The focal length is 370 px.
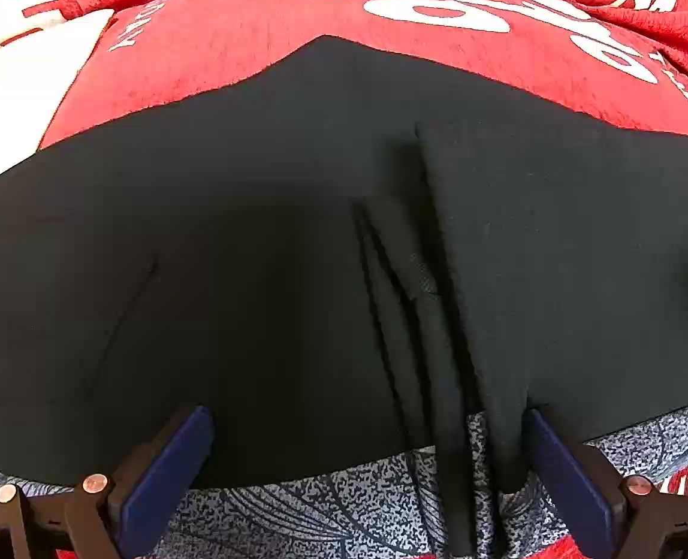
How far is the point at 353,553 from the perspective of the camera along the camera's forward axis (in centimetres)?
9.4

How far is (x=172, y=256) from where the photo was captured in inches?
4.65

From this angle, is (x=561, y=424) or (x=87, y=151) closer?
(x=561, y=424)

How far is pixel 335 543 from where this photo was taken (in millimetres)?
94

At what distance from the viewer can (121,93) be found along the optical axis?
0.181m

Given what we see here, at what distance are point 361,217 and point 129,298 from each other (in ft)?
0.279

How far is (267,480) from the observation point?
3.89 inches

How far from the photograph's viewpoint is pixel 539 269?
0.351ft

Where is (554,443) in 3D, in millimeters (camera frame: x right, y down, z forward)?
(53, 41, 75)

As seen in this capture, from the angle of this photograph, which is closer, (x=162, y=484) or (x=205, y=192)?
(x=162, y=484)

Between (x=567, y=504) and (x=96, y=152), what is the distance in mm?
210

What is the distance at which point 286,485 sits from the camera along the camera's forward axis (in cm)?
9.9

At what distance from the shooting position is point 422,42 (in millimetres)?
202

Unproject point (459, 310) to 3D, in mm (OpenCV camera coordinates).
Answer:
(33, 8, 101)

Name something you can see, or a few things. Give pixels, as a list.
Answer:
- grey patterned band [338, 507]

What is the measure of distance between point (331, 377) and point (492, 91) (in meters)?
0.143

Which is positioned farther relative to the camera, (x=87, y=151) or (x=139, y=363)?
(x=87, y=151)

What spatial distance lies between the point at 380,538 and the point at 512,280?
90mm
